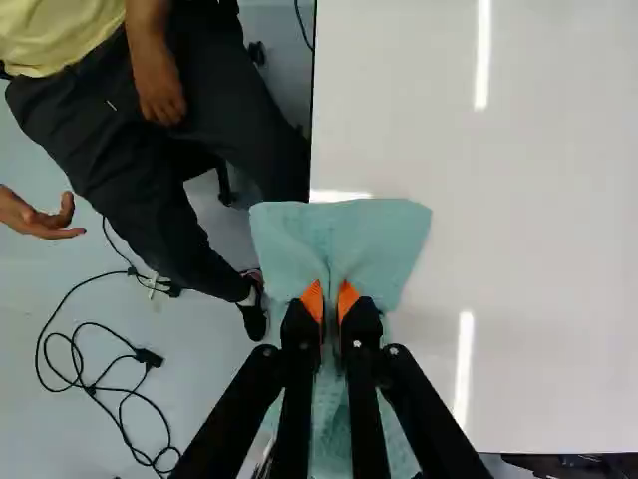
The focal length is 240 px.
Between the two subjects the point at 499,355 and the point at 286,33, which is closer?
the point at 499,355

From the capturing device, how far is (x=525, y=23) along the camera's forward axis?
0.23 metres

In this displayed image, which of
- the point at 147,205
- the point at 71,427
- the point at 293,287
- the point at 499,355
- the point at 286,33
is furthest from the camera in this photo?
the point at 71,427

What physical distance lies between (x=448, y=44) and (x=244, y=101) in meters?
0.34

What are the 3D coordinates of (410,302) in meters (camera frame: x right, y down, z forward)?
(0.082, 0.054, 0.237)

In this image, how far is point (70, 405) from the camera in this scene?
1133 millimetres

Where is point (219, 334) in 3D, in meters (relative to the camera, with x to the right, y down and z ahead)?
(-0.485, 0.388, 1.061)

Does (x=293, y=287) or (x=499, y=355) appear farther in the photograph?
(x=499, y=355)

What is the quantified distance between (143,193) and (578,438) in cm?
73.5

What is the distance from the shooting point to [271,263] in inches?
8.37

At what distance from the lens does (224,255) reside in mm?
1051

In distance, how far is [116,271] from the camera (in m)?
1.10

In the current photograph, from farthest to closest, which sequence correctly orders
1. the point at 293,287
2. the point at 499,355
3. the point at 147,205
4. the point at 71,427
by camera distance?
the point at 71,427 → the point at 147,205 → the point at 499,355 → the point at 293,287

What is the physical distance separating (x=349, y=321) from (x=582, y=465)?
1.35m

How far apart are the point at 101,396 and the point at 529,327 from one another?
169.9cm

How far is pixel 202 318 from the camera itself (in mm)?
1066

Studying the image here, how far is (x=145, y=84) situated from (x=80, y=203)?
3.793 ft

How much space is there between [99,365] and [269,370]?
61.00 inches

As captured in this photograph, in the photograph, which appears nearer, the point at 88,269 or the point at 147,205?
the point at 147,205

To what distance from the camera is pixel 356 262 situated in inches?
8.41

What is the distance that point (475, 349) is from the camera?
0.23 metres

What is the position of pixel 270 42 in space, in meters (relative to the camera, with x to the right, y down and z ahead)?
(-0.248, -0.887, 1.014)

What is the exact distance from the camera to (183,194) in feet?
1.79
